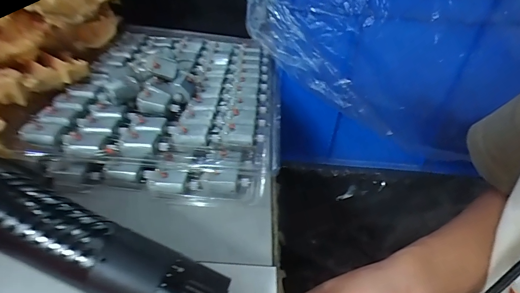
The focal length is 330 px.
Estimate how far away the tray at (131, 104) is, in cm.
32.3
